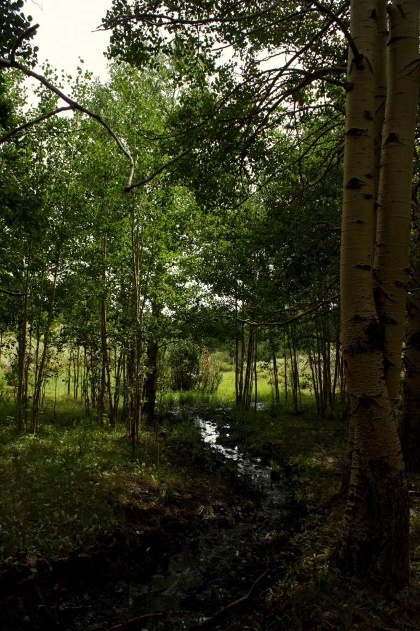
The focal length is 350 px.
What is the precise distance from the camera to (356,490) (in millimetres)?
2598

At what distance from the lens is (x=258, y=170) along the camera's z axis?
15.0 feet

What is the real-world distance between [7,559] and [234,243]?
6.65 m

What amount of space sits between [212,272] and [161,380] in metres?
4.31

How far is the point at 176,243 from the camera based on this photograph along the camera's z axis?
8.27 metres

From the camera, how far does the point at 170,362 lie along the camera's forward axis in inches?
654

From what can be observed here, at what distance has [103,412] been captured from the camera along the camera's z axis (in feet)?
32.4

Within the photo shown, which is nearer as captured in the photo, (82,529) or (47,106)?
(82,529)

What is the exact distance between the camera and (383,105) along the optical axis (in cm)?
363

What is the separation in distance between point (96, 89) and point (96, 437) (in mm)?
9284

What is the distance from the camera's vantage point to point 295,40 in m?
4.25

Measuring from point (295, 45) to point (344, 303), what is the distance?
3468mm

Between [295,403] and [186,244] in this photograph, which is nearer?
[186,244]

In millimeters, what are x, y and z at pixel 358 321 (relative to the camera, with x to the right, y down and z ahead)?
(1090, 47, 2600)

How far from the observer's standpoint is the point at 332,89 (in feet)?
16.5

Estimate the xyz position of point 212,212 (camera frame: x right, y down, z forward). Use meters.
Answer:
(0.03, -1.34, 4.62)

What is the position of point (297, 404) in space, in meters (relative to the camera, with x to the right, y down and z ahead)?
(3.39, 3.44, 13.69)

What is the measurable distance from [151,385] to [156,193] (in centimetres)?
578

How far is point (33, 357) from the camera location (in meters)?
10.9

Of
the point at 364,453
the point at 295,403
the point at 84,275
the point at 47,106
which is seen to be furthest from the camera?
the point at 295,403

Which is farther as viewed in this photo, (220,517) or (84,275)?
(84,275)

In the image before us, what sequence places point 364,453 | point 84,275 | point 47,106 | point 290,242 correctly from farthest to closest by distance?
point 84,275
point 47,106
point 290,242
point 364,453

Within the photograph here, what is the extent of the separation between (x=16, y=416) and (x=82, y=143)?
7229 mm
